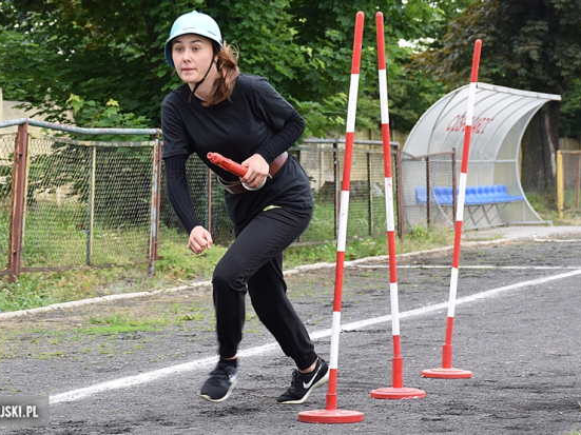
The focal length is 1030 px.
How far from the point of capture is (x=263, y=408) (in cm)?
505

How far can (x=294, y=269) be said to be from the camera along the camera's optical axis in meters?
12.9

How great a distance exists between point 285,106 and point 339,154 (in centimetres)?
1035

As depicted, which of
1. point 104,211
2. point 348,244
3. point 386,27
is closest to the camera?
point 104,211

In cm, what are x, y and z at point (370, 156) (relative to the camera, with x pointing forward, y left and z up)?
(1633, -128, 98)

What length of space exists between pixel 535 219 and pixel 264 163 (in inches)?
769

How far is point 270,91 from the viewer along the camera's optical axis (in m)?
4.87

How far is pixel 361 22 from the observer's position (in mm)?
4829

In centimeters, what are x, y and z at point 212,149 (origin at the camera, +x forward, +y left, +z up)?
(485, 37, 32)

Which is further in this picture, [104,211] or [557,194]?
[557,194]

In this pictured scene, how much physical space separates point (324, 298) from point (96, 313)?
2.29 meters

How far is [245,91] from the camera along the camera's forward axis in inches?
190

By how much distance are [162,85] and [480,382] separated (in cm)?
1070

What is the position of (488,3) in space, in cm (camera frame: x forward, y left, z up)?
(2884, -560, 604)

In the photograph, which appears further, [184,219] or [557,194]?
[557,194]

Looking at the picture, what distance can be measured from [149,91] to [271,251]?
37.4ft

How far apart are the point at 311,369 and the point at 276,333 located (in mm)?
259

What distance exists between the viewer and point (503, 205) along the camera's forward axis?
23031 mm

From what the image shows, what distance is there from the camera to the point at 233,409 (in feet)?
16.5

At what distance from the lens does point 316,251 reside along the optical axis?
14690 mm

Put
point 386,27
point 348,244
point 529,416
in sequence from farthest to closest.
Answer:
point 386,27, point 348,244, point 529,416

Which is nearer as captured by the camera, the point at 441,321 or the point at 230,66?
the point at 230,66

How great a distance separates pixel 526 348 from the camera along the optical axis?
684 cm
